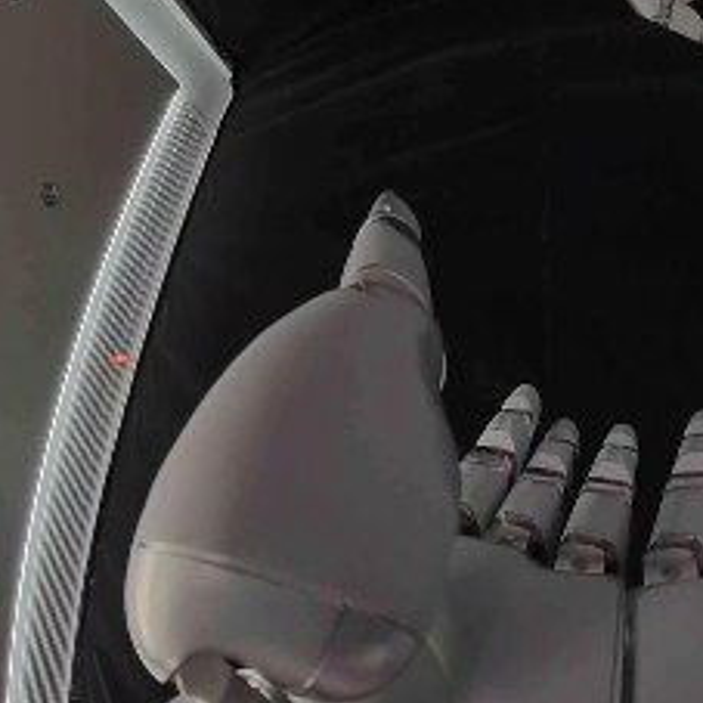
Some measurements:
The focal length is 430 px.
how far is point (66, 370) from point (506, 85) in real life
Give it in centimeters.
136.6 cm.

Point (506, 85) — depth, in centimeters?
79.6 cm.

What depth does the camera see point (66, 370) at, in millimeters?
1137 mm.

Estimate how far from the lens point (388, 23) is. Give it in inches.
42.9 in.

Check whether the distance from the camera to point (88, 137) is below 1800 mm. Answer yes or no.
Yes.

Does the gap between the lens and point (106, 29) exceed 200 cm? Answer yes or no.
No.

